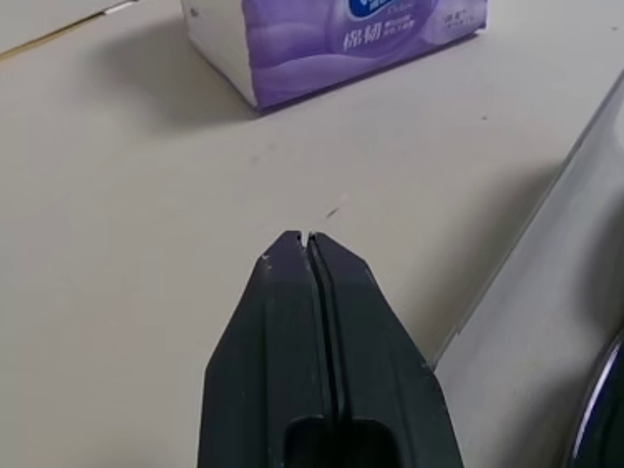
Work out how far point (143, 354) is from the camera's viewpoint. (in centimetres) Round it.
Roughly 20 centimetres.

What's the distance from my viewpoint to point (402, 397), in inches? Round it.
Roughly 3 inches from the viewpoint.

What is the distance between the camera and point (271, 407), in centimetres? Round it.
I'd estimate 8 centimetres.

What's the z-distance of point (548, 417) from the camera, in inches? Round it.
It's roughly 7 inches from the lens.

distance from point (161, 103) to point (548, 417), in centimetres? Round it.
About 21 centimetres, straight-line.

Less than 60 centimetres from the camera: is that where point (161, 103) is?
yes

